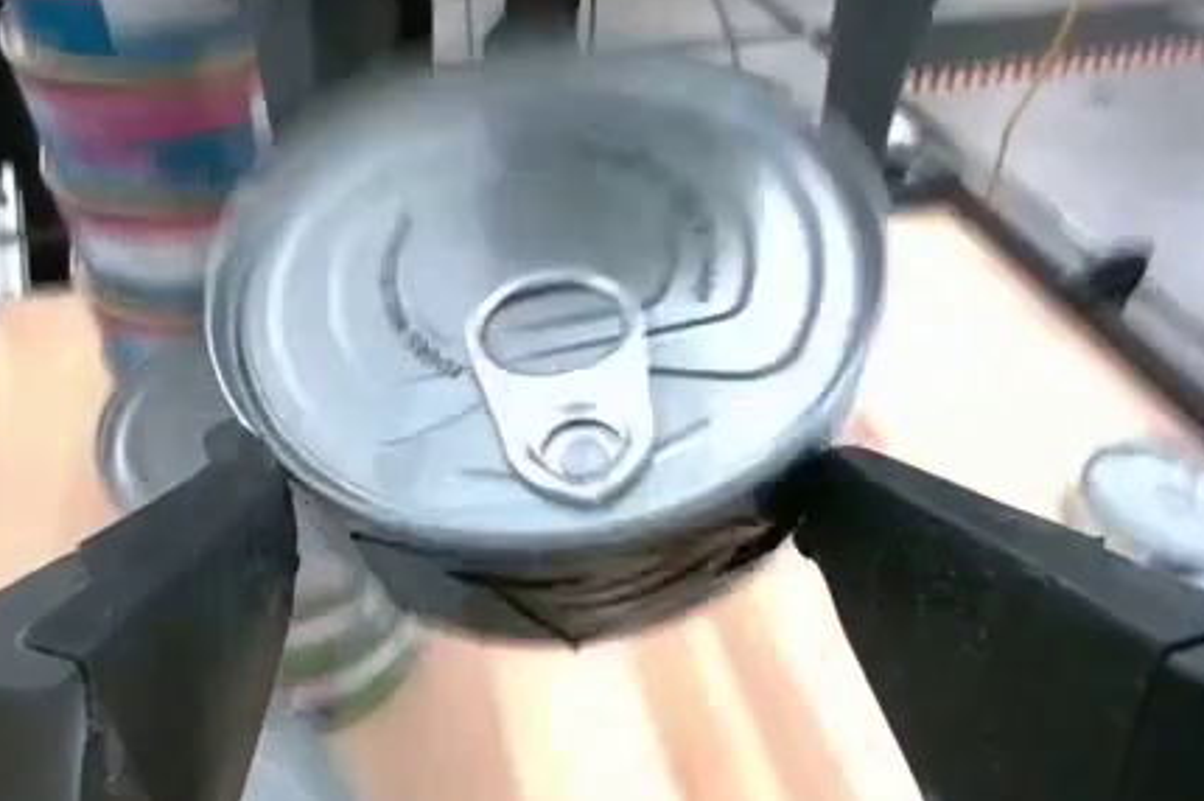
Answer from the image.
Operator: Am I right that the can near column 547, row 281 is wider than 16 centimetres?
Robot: nope
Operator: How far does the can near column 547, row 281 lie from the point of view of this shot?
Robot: The depth is 10.6 centimetres.
